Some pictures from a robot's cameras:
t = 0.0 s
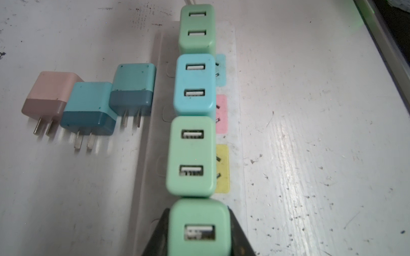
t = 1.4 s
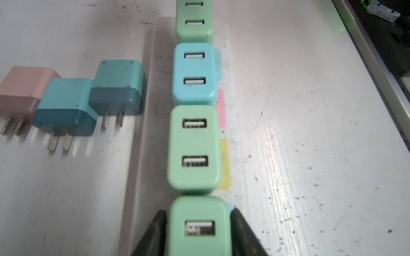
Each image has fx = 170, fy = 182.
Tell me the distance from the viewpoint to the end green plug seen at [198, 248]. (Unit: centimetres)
6.8 centimetres

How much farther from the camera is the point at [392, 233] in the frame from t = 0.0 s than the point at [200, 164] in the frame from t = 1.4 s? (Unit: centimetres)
6.7 centimetres

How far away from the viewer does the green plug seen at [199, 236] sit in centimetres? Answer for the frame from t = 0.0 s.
7.3 centimetres

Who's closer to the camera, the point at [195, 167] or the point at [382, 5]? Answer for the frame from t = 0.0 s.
The point at [195, 167]

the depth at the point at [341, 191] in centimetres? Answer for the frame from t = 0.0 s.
15.6 centimetres

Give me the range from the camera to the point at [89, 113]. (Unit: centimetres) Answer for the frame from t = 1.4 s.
14.4 centimetres

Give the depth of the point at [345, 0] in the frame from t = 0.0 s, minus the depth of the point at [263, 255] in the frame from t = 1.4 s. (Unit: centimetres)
16.1 centimetres

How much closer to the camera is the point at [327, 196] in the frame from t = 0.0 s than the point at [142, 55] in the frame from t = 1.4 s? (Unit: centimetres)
3.6 centimetres

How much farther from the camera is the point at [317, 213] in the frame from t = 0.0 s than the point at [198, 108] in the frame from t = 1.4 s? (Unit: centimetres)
6.1 centimetres

